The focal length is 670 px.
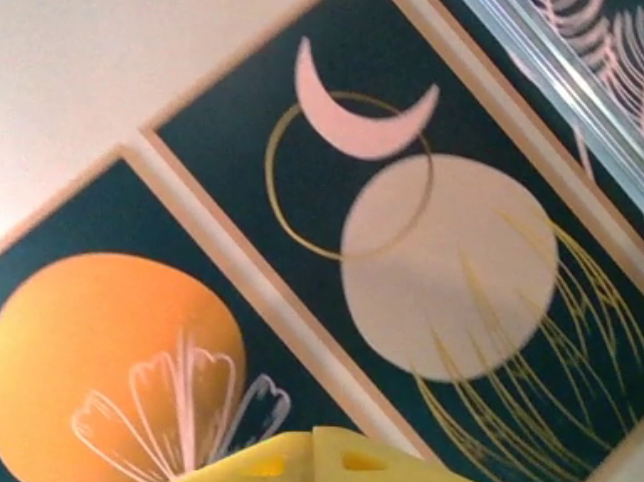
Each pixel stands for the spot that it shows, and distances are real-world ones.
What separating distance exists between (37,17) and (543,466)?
0.73m

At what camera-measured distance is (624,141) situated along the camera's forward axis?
2.535 ft

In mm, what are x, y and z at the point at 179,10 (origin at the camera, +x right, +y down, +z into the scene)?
(-155, -250, 707)

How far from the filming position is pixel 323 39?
2.428 feet

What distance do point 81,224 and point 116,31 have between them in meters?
0.21

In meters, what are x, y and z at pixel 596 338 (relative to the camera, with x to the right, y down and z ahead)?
(0.315, 0.112, 0.778)

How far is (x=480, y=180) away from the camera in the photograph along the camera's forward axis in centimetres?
76.6

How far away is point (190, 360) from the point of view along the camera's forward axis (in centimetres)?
68.8

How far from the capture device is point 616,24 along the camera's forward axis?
68.1cm

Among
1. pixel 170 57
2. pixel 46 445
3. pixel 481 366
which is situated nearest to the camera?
pixel 46 445

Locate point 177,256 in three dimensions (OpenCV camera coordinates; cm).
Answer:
(-15.2, 1.6, 69.2)

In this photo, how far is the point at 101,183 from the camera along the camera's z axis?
2.229 ft

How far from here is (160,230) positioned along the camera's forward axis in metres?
0.69

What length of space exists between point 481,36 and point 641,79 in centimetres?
18.0

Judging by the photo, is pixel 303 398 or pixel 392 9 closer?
pixel 303 398

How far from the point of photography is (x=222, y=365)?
695mm

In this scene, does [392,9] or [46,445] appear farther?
[392,9]

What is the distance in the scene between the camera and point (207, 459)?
685 millimetres

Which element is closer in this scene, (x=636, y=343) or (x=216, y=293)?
(x=216, y=293)

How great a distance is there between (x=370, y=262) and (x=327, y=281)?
0.05 m

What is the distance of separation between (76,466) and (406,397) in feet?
1.15

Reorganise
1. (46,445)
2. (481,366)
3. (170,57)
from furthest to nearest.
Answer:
1. (481,366)
2. (170,57)
3. (46,445)

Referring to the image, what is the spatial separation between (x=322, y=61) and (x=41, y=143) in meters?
0.31
